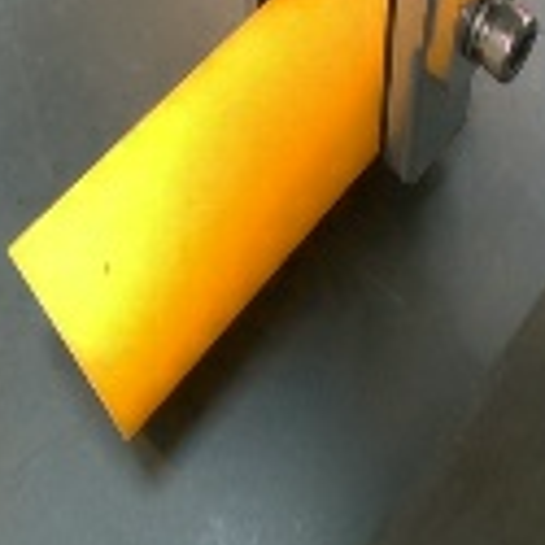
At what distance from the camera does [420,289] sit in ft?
0.46

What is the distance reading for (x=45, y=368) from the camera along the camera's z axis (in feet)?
0.47

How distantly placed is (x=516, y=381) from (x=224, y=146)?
63 millimetres

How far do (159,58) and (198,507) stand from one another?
85 millimetres

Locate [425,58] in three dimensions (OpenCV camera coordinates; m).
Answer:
(0.027, -0.029, 0.119)

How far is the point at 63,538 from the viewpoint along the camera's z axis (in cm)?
12.9

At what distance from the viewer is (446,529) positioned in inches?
4.08

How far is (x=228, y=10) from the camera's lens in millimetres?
174

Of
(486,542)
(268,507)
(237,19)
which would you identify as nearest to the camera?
(486,542)

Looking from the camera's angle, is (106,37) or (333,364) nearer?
(333,364)

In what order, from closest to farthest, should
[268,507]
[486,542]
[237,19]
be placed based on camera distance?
[486,542]
[268,507]
[237,19]

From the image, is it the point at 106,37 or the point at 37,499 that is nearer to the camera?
the point at 37,499

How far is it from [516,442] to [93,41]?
0.13 m

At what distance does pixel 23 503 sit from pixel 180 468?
0.096 feet

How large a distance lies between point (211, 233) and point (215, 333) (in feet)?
0.05

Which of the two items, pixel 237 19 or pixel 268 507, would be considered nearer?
pixel 268 507

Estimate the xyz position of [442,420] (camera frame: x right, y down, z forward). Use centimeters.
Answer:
(3.2, 2.1, 12.9)

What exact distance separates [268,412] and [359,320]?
2.3 centimetres

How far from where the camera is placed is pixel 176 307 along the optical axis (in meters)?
0.13

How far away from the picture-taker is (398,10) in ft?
0.39

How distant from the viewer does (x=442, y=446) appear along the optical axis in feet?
0.42

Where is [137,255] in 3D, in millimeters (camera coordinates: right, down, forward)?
(-25, -3, 132)

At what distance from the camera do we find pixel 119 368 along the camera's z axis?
130mm
